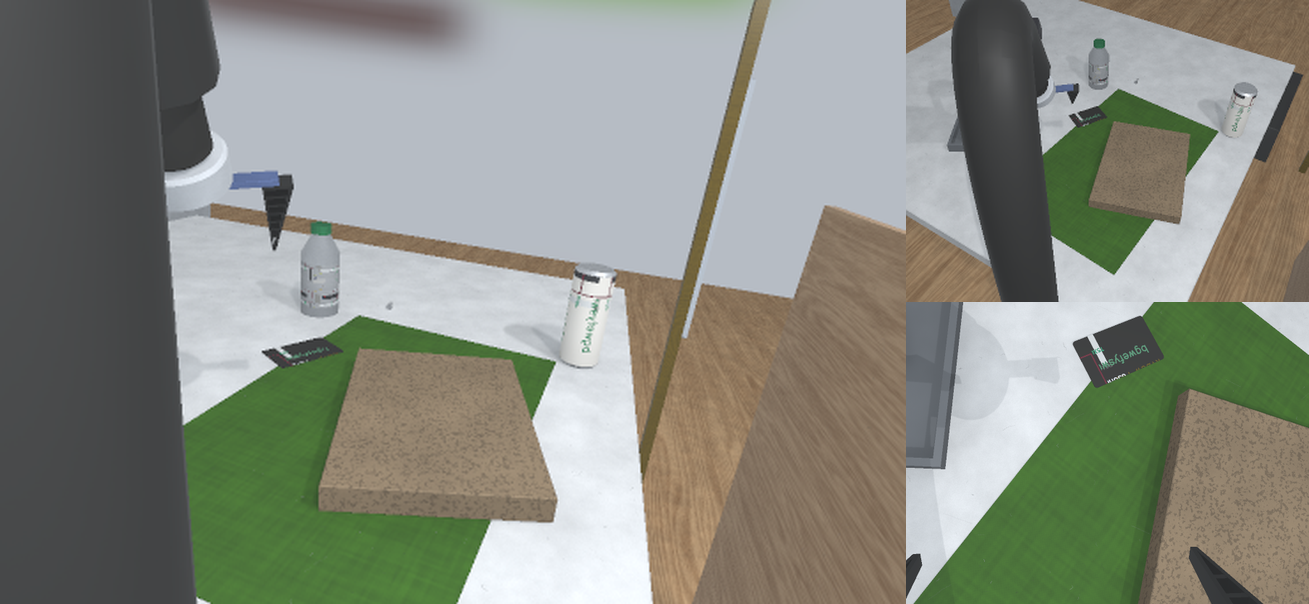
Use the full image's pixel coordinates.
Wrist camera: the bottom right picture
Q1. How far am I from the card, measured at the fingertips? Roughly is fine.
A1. Close to 26 centimetres.

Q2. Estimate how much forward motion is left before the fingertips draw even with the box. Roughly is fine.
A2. Close to 16 centimetres.

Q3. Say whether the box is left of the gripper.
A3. no

